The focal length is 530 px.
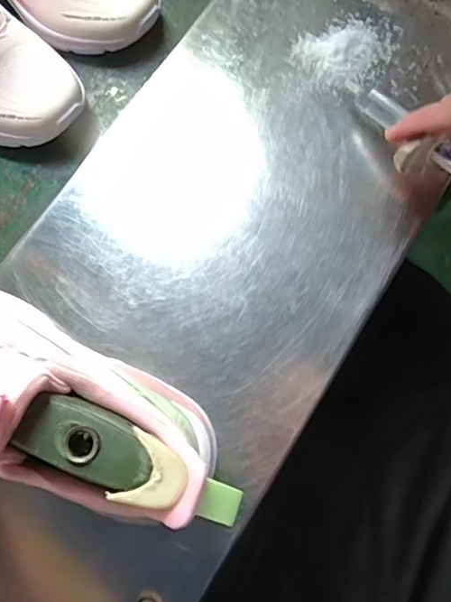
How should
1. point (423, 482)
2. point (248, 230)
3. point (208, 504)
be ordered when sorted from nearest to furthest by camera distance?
point (208, 504) < point (423, 482) < point (248, 230)

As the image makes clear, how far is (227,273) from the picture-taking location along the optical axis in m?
0.37

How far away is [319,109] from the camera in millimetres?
399

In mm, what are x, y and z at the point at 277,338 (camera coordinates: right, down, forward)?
(34, 24, 366)

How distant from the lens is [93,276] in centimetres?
36.9

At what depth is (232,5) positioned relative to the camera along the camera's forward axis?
41.0 cm

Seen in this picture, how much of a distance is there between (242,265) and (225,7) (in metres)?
0.22

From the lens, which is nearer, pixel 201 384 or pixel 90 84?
pixel 201 384

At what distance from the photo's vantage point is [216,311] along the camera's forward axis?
0.37 m

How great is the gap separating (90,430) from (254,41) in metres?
0.32

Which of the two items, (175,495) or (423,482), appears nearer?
(175,495)

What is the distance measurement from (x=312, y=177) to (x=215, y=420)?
7.29 inches

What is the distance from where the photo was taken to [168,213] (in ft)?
1.25

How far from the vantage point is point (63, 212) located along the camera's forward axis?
37.7cm

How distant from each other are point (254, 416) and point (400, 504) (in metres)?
0.10

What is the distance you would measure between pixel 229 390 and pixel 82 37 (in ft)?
0.99

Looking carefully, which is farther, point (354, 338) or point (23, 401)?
point (354, 338)

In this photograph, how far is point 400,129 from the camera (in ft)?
1.05

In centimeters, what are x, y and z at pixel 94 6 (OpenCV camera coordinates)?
(-10.5, -23.5, 39.2)

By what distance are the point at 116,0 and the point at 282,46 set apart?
0.14 metres

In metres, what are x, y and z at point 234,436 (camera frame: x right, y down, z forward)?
(0.005, 0.086, 0.356)

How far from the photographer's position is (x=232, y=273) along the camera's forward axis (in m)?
0.37

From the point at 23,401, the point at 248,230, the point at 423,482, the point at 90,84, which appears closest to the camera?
the point at 23,401
